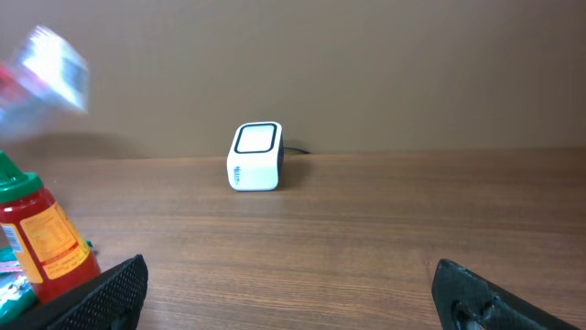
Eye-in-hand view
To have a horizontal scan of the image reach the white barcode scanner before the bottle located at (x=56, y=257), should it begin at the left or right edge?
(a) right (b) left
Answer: (a)
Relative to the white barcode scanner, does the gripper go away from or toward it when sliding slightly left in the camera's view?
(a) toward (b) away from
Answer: (a)
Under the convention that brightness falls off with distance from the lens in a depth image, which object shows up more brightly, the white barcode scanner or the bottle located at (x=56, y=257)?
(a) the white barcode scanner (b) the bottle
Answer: (b)
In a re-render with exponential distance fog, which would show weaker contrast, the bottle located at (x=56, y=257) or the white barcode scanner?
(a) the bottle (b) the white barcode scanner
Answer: (b)
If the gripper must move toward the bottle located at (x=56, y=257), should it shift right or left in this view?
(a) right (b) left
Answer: (b)
